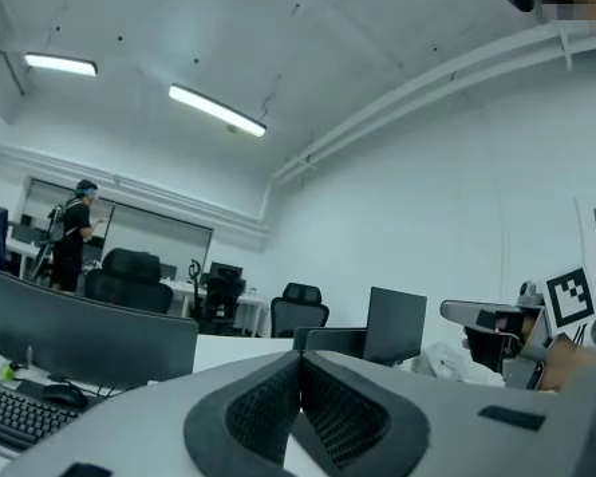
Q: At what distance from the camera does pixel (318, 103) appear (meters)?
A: Around 2.400 meters.
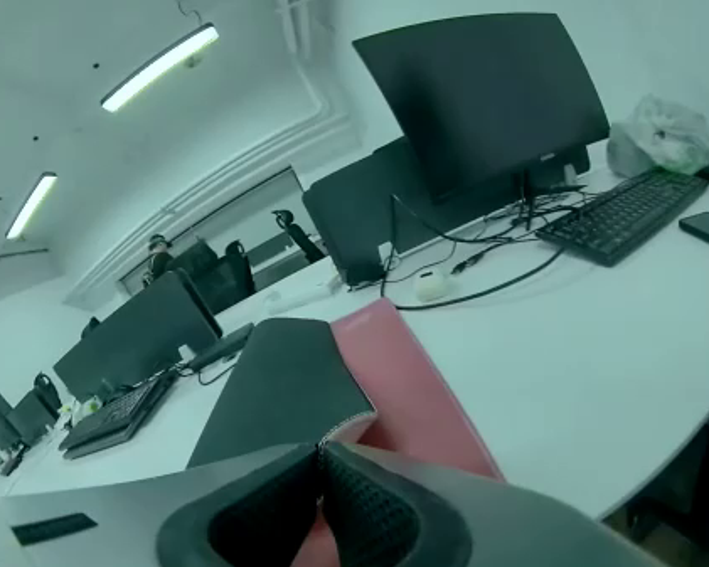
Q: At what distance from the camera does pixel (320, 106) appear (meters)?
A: Around 2.624 meters.
